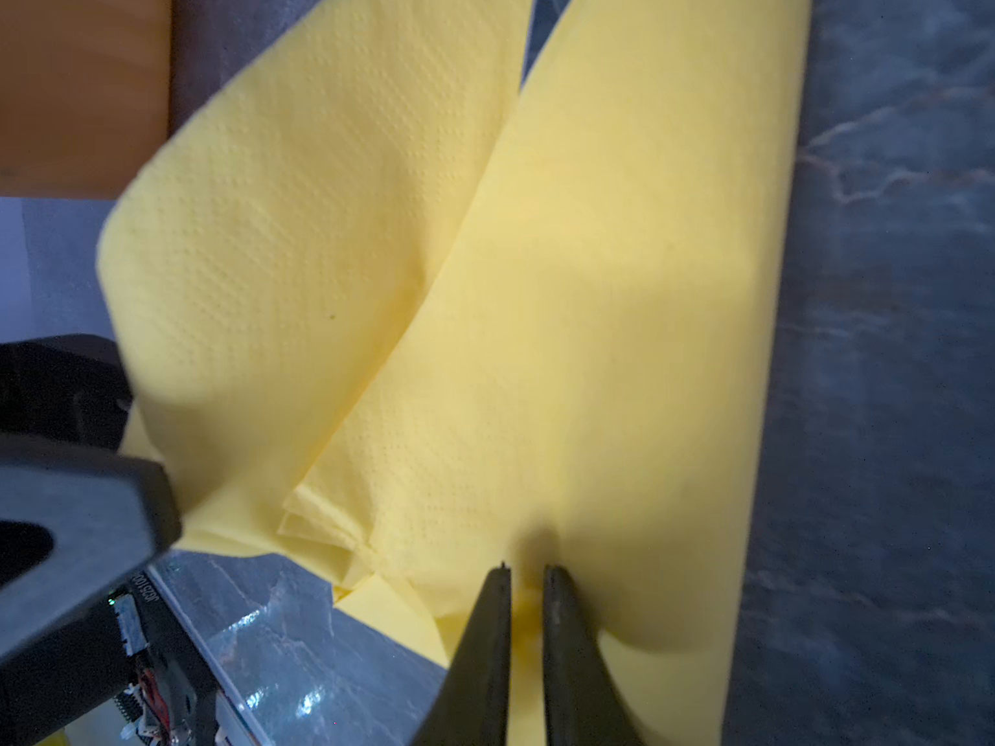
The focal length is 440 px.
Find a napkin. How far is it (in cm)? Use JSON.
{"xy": [442, 285], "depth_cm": 9.7}
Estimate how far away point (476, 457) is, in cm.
9.7
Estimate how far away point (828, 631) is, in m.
0.07
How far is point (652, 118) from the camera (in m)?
0.07
